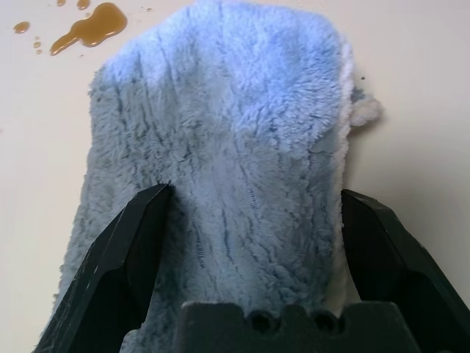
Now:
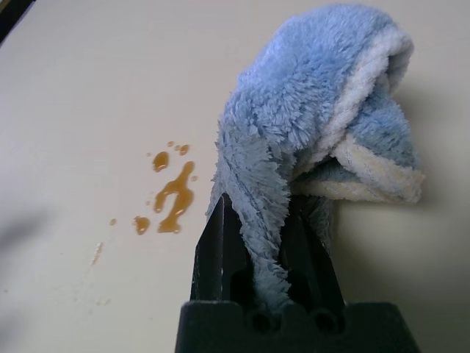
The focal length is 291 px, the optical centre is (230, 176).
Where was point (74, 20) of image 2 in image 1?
out of view
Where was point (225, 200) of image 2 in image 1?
on the gripper
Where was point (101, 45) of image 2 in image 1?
out of view
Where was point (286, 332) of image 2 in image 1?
on the gripper
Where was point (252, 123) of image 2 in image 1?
moved
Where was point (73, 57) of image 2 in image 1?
out of view
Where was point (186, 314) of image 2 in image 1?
on the gripper
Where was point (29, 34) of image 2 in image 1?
out of view
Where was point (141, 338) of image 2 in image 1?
out of view
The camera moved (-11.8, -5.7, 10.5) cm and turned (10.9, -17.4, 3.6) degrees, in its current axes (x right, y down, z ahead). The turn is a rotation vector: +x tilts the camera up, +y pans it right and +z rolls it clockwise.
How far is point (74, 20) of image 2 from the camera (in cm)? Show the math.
Match in image 1: out of view, so can't triangulate
Depth ≈ 39.3 cm
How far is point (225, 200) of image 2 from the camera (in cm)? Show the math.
Match in image 1: it moves with the camera, so can't triangulate
Depth ≈ 10.3 cm
